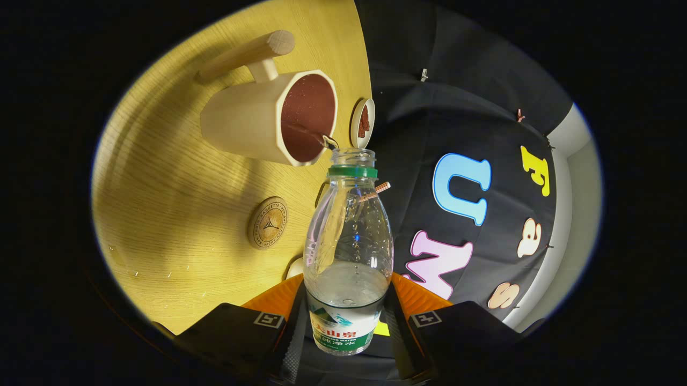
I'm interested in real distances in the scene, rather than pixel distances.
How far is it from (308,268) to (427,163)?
2.336 feet

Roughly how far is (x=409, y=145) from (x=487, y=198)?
45.0cm

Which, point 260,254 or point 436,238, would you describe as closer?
point 260,254

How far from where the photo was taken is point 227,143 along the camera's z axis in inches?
4.04

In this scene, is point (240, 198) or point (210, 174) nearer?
point (210, 174)

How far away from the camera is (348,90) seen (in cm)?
40.5

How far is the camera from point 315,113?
0.424 feet

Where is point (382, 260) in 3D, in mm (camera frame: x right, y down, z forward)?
(21, 43, 100)

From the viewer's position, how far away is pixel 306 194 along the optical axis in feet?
1.125

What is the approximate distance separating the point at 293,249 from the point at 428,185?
22.35 inches

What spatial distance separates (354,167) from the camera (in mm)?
101

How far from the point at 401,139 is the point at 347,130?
0.341m

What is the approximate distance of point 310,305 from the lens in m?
0.102

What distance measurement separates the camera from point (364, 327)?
0.317 feet

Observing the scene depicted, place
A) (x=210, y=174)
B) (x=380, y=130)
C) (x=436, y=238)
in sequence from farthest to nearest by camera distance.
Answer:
(x=380, y=130), (x=436, y=238), (x=210, y=174)

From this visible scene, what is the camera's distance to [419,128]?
723 mm

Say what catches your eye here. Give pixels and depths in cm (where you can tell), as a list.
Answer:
- green ring (352,171)
- round wooden coaster (267,222): 23.8 cm
- long wooden handle (246,56)
- clear plastic water bottle (348,252)
- wooden table (160,215)
- small round lid-like disc (363,122)

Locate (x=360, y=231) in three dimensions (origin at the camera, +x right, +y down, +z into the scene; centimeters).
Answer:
(0.7, 2.1, 9.8)
